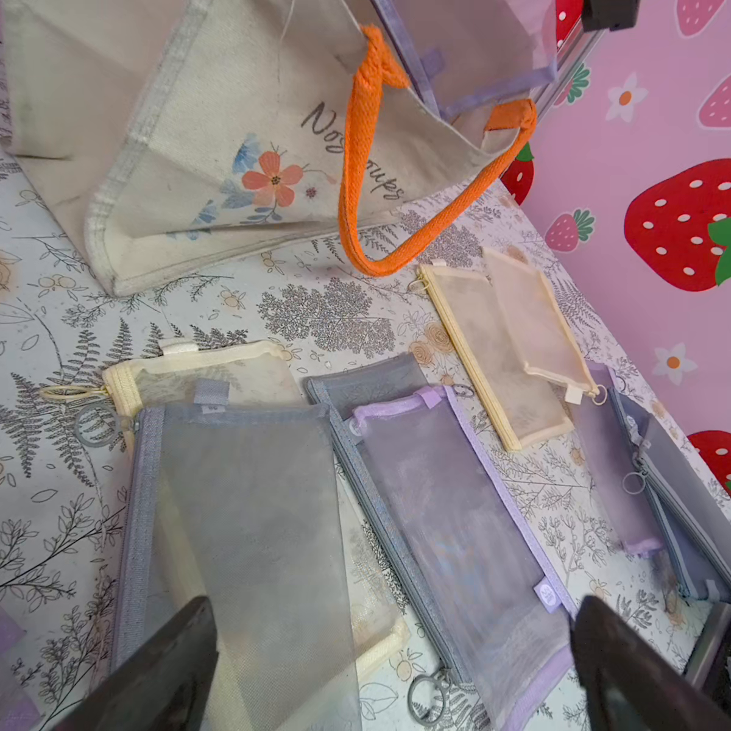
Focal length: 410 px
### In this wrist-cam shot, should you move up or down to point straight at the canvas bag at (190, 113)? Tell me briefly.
In the picture, up.

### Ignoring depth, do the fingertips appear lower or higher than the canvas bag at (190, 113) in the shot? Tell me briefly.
The fingertips are lower in the shot.

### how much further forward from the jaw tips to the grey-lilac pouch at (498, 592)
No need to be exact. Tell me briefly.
Estimated 6 inches.

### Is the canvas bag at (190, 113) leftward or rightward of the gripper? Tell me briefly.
Pretty sure it's left.

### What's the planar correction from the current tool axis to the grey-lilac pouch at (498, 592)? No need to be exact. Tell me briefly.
Move 3 inches to the right and 8 inches down.

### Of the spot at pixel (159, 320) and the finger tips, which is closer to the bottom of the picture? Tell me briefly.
The finger tips are nearer the bottom of the picture than the spot at pixel (159, 320).

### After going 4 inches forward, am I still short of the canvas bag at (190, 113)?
yes

